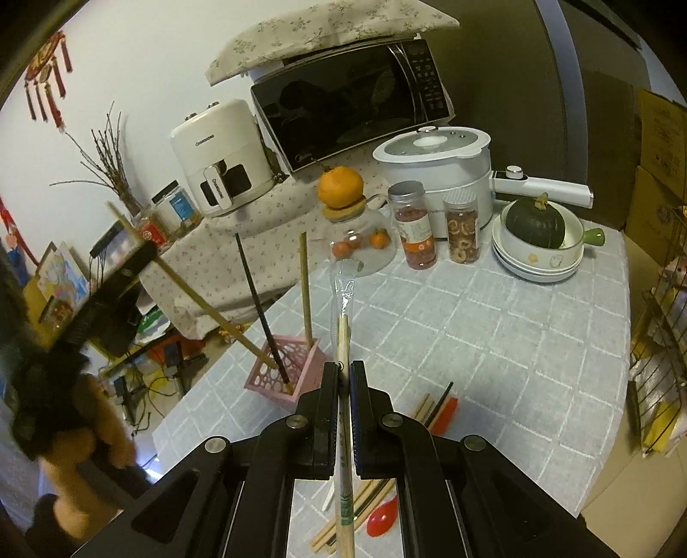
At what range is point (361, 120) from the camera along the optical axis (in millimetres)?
514

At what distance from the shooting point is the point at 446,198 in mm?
374

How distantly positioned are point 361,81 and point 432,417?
2.175 feet

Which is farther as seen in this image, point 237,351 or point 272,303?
point 272,303

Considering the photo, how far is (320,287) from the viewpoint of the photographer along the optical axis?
0.52 metres

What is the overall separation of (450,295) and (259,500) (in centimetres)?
40.2

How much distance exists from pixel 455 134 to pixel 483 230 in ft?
0.67

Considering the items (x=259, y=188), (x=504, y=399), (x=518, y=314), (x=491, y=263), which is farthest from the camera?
(x=259, y=188)

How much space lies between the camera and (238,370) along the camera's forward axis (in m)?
0.44

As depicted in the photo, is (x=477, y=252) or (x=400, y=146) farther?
(x=400, y=146)

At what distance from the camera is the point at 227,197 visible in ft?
1.81

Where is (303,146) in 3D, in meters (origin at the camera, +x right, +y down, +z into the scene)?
(-0.095, -0.357, 0.526)

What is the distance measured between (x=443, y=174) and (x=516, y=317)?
0.25 m

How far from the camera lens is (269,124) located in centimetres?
47.1

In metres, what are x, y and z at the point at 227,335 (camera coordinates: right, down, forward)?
(-0.360, 0.102, 0.749)

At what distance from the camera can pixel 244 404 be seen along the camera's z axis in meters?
0.39

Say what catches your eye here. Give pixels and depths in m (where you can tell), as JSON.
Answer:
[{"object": "white rice cooker", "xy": [442, 168], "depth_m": 0.365}, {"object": "clear plastic wrapper", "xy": [342, 326]}, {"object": "red plastic spoon", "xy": [380, 522], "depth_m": 0.203}, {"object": "pink holder", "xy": [277, 378], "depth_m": 0.326}, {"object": "light grey grid-pattern cloth", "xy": [493, 326], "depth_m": 0.328}]

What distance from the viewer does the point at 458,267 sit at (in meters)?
0.43
